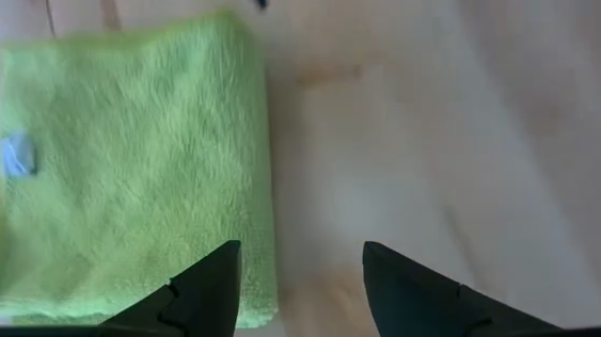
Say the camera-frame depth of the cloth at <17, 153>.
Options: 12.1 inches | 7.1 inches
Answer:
7.1 inches
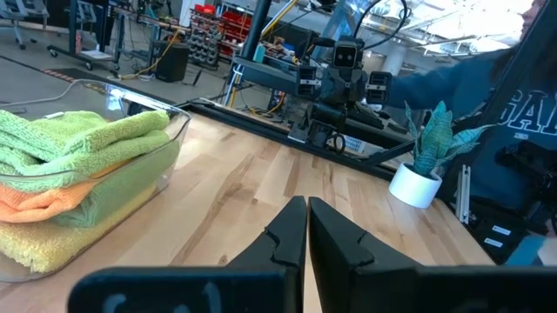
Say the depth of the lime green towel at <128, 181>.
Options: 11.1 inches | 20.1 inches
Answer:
11.1 inches
